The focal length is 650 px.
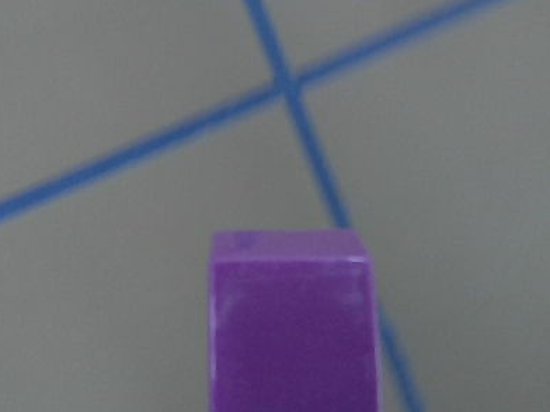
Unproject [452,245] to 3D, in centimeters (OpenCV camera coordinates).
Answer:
(11.0, 2.5, 41.3)

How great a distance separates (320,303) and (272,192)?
0.942 feet

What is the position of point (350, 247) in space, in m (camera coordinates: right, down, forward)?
(0.014, 0.008, 0.122)

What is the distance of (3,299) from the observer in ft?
1.221

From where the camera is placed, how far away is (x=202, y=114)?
1.291 feet

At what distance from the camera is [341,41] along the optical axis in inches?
16.05

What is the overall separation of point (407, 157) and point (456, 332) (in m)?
0.112

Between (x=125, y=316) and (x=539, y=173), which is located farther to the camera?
(x=539, y=173)

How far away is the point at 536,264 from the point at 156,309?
0.238 metres

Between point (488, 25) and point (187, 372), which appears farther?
point (488, 25)

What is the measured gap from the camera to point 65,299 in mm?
379

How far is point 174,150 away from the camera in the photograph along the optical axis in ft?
1.282

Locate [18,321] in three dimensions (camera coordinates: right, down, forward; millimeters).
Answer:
(-149, 67, 374)

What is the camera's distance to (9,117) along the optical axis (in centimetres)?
37.4

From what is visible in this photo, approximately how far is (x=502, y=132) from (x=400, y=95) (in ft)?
0.230

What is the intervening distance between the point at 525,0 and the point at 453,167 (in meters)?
0.117

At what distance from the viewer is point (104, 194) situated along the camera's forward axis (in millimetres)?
383

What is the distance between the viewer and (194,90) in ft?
1.289

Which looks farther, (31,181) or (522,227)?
(522,227)

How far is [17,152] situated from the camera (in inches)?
14.76

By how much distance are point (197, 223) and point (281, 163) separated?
63 mm
